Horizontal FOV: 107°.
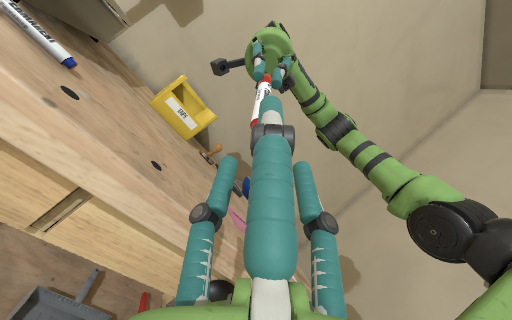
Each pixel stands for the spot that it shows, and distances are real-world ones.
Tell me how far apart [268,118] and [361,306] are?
4.232 feet

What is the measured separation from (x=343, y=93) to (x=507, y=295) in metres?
0.992

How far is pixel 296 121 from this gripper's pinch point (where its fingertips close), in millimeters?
911

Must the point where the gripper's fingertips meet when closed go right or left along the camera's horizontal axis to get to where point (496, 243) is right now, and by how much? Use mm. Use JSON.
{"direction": "right", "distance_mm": 305}

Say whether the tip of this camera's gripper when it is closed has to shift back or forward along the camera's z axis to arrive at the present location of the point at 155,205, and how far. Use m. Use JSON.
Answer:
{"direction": "forward", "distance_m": 0.102}

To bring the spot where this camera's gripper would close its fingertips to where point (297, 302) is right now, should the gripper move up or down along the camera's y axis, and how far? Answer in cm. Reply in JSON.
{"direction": "down", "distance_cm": 3.1}

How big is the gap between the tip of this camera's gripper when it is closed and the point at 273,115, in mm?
47

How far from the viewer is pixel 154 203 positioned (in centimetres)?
23.2

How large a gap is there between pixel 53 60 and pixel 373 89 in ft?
4.280

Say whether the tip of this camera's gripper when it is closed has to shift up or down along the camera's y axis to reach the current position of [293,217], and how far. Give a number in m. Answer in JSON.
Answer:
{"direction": "down", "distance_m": 0.017}

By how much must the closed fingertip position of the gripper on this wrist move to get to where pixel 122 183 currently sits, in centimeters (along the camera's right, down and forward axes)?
(-15.5, 2.8, 8.0)

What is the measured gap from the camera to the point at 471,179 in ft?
3.600

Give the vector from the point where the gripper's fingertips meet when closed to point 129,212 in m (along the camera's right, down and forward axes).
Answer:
(-0.157, 0.064, 0.094)

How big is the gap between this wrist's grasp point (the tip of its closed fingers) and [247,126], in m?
0.796

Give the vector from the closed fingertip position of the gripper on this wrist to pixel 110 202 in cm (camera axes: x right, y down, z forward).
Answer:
(-17.1, 5.0, 8.3)

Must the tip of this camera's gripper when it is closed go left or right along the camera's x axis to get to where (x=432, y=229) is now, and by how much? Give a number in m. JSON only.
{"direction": "right", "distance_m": 0.274}

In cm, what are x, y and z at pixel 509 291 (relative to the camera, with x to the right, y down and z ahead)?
(28.5, 14.8, 21.4)

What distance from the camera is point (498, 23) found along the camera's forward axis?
3.896 feet

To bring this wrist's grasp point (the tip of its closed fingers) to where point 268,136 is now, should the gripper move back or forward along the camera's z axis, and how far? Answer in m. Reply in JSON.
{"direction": "back", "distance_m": 0.064}

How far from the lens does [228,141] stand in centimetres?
90.2
